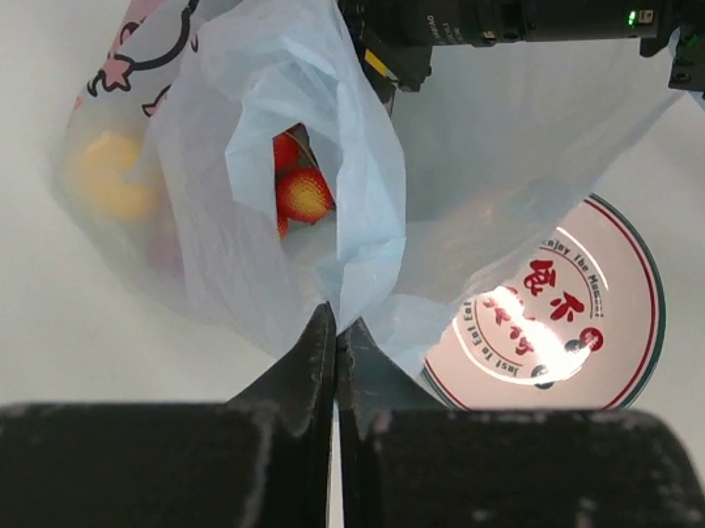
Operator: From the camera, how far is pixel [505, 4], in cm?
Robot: 20
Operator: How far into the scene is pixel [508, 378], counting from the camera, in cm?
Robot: 39
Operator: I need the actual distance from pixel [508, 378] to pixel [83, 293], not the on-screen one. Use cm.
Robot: 33
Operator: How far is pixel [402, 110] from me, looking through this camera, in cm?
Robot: 40
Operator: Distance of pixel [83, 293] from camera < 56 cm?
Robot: Yep.
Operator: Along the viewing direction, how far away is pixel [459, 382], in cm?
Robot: 38
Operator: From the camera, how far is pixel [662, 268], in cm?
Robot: 41
